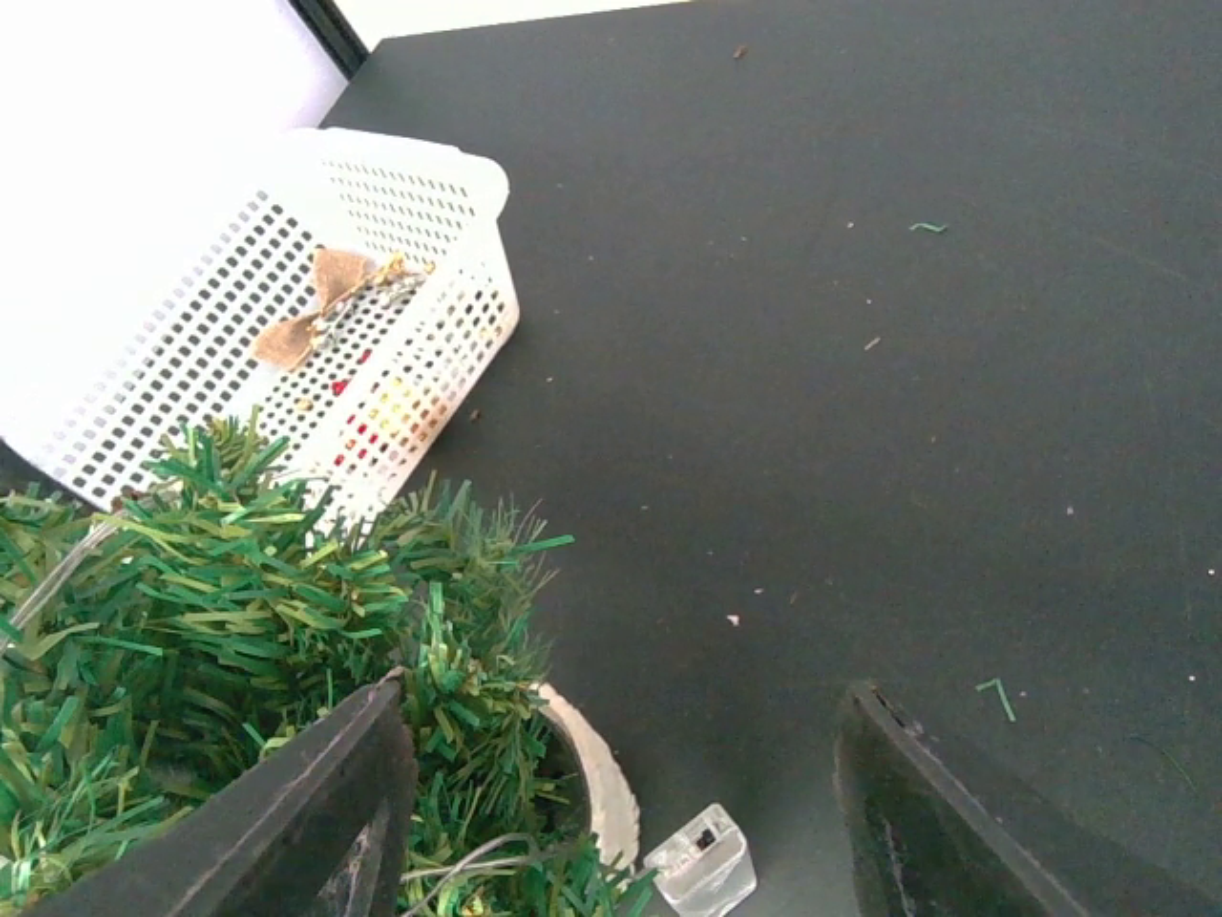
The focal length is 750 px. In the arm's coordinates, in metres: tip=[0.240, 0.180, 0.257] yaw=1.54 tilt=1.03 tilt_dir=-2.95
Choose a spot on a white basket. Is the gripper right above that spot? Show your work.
White basket: at (367, 405)
Spot straight below the gripper: (844, 846)
Gap right in the picture ≈ -0.206 m
Gap up in the picture ≈ 0.210 m
Picture right, in the arm's axes = (cos(yaw), sin(yaw)) = (cos(1.54), sin(1.54)) = (0.031, 1.000)
Picture up, in the arm's axes = (-sin(yaw), cos(yaw)) = (-1.000, 0.031)
Move = gap right × picture right + gap up × picture up = -0.206 × (0.031, 1.000) + 0.210 × (-1.000, 0.031) = (-0.216, -0.199) m
New position = tip + move = (0.240, 0.180) + (-0.216, -0.199) = (0.024, -0.019) m
Length of the move = √((-0.216)² + (-0.199)²) = 0.294 m
Lined up (within 0.02 m)? 0.294 ≥ 0.02, so no
